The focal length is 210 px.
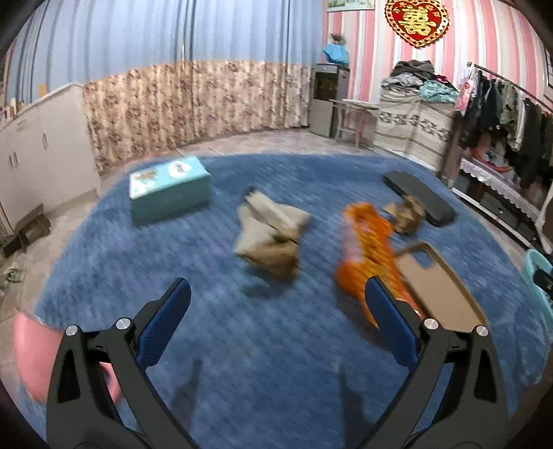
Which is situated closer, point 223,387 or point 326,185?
point 223,387

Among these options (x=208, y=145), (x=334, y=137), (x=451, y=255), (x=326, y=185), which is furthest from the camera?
(x=334, y=137)

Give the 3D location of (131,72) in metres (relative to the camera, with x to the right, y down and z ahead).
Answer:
(-1.360, -1.384, 1.275)

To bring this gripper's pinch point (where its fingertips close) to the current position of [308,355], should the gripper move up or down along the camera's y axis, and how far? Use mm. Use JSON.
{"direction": "down", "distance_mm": 65}

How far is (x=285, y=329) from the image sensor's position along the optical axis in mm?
152

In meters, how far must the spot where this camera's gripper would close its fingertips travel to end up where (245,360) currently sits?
0.07

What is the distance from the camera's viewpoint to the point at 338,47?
79.10 inches

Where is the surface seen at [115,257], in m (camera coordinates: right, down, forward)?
(-0.184, 0.043, 0.190)

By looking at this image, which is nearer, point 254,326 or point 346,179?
point 254,326

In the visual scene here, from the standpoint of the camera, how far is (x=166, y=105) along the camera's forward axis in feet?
5.57

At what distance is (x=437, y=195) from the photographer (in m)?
0.32

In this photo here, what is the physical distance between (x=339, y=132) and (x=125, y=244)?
274.5cm

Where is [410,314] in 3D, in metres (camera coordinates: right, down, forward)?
(0.056, 0.039, 0.070)

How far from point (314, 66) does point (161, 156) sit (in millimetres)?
2307

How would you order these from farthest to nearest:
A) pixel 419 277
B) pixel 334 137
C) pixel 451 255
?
pixel 334 137 → pixel 451 255 → pixel 419 277

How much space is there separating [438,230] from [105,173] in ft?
7.77

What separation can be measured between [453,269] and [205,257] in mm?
298

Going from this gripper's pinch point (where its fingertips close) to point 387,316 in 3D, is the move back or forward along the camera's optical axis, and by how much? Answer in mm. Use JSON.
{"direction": "back", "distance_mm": 52}

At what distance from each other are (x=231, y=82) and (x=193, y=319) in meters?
2.51

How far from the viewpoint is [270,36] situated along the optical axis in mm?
1851

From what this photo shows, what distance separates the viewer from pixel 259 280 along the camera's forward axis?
0.19 m

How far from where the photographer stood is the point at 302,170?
367mm

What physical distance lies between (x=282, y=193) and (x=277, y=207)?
7.0cm

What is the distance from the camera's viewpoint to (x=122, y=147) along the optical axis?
1.64 m

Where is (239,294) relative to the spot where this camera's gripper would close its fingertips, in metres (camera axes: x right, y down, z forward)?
(-0.032, 0.031, 0.046)

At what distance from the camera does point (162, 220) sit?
249 mm

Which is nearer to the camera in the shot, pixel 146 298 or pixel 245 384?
pixel 245 384
